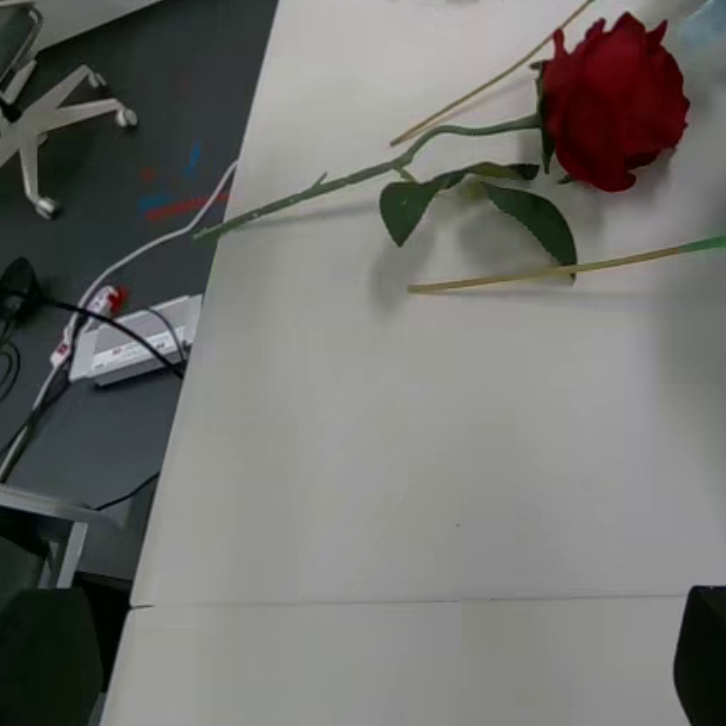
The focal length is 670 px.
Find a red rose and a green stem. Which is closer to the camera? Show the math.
Red rose: at (601, 111), depth: about 30.1 cm
Green stem: at (414, 148), depth: about 41.0 cm
Compare the depths: 30.1 < 41.0
Closer: red rose
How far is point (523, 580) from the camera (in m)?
0.249
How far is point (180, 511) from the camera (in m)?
0.331
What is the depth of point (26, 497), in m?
0.545
